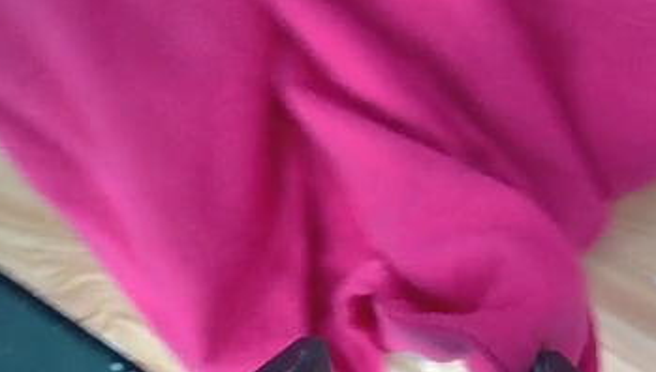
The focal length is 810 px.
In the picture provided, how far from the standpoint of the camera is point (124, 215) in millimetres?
255

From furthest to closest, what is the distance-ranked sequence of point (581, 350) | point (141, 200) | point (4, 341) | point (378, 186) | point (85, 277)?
1. point (4, 341)
2. point (85, 277)
3. point (141, 200)
4. point (378, 186)
5. point (581, 350)

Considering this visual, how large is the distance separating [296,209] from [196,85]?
0.154 ft

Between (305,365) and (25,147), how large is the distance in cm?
18.0

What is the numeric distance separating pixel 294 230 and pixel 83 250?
0.413 feet

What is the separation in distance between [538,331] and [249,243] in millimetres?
106

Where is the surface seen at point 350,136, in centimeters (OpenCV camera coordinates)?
(0.7, -1.3, 21.5)

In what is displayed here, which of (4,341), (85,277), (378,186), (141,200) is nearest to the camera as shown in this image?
(378,186)

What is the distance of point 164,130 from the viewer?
24.5 cm

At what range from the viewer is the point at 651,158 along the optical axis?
0.667ft

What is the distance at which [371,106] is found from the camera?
0.706 feet

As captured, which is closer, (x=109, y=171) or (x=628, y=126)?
(x=628, y=126)

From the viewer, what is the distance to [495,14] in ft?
0.67

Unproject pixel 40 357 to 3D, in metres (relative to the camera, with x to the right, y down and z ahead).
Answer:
(-0.126, 0.077, 0.376)

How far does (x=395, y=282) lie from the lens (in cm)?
21.7

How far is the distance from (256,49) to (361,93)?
0.130 feet

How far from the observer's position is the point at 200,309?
0.25 metres

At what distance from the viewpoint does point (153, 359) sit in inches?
13.26

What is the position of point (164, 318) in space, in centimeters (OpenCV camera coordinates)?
(-5.4, 4.5, 28.3)

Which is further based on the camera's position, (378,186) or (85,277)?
(85,277)

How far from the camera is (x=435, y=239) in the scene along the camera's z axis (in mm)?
200

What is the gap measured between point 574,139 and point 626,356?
0.07 meters
